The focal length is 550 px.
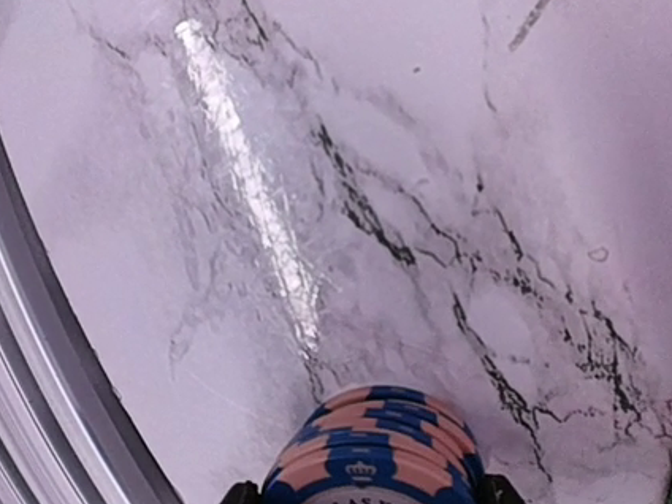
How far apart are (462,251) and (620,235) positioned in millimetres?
30

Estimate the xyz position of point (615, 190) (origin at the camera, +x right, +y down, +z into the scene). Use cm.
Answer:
(5.1, -1.1, 9.0)

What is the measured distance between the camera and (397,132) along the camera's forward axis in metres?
0.095

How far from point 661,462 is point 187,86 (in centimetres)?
12.7

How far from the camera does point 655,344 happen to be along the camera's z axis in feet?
0.308

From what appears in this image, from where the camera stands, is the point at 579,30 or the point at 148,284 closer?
the point at 579,30

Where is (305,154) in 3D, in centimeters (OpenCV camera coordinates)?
(-0.6, -1.8, 10.0)

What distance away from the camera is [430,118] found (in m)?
0.094

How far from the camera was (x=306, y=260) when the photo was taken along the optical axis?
0.104 m

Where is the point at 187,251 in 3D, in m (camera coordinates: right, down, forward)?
(-0.030, 0.000, 0.108)

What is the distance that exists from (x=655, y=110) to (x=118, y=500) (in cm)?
15.7

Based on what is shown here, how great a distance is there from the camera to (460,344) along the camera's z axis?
0.101m

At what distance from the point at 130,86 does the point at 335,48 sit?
43 mm

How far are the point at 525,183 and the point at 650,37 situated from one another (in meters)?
0.037

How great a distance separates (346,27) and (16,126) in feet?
0.260

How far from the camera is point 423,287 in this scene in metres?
0.100

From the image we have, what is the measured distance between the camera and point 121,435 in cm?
12.5

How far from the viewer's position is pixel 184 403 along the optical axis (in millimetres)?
116

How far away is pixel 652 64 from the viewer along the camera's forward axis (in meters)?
0.084

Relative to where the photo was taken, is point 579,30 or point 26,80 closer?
point 579,30
